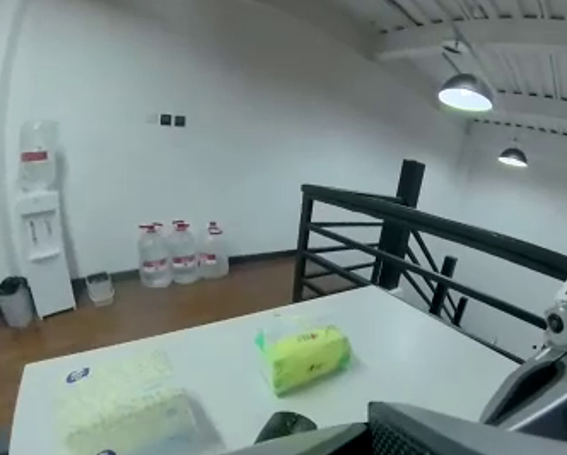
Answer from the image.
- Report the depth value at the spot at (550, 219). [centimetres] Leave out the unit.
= 266.2
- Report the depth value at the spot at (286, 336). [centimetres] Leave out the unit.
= 36.7
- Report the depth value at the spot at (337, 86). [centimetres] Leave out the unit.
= 287.3
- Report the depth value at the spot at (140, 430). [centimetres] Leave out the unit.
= 21.1
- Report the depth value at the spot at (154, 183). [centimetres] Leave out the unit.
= 218.5
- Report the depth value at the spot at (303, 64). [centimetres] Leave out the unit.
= 262.8
